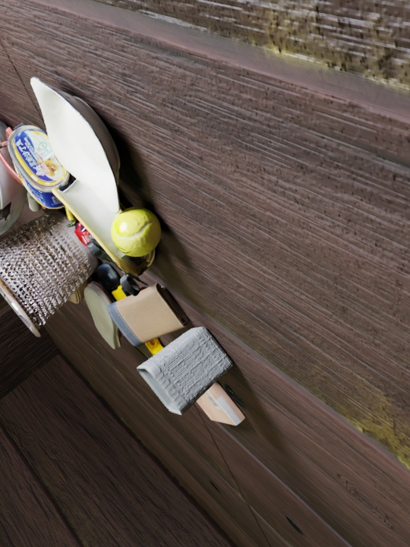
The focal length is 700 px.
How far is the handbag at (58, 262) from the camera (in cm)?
157.0
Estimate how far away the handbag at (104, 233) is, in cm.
103.9
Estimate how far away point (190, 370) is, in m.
1.036
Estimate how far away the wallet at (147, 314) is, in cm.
114.0
